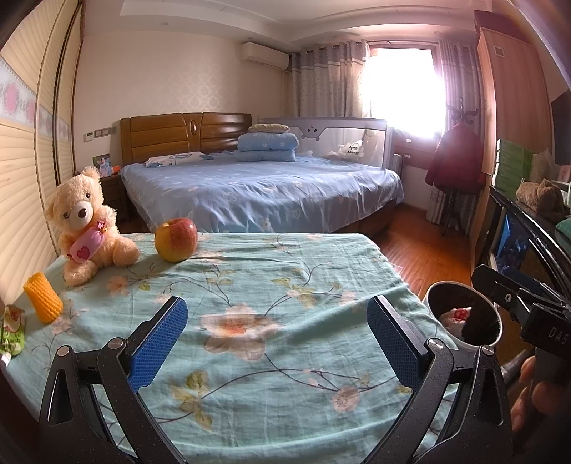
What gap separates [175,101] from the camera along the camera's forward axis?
208.8 cm

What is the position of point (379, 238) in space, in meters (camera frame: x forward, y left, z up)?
(1.639, -0.843, -0.031)

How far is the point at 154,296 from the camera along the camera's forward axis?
31.7 centimetres

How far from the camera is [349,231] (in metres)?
1.178

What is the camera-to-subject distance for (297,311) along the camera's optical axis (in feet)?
1.007

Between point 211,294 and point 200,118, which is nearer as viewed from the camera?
point 211,294

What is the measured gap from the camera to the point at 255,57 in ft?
7.818

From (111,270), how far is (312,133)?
7.735 ft

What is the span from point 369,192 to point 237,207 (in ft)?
2.896

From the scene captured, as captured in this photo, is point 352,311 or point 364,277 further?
point 364,277

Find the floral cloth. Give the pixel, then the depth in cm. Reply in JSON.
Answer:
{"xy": [268, 286], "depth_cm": 36.0}

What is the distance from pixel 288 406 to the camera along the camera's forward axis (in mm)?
171

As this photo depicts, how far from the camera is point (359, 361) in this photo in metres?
0.217

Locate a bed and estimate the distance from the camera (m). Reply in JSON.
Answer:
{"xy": [264, 186], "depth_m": 0.776}

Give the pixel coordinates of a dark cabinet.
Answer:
[528, 228]

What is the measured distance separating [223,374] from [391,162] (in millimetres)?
2073

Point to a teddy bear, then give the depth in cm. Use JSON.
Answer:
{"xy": [86, 228], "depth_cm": 30.4}

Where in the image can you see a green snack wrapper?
[13,328]

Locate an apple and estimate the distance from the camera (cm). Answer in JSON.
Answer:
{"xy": [177, 239], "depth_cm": 38.8}

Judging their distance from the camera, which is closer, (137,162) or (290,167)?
(290,167)

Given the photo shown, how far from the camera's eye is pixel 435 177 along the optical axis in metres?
1.788

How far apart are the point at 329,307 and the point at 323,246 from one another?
19.5 cm

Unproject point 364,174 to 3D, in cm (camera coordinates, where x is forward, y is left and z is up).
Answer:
(129.9, -57.8, 39.0)
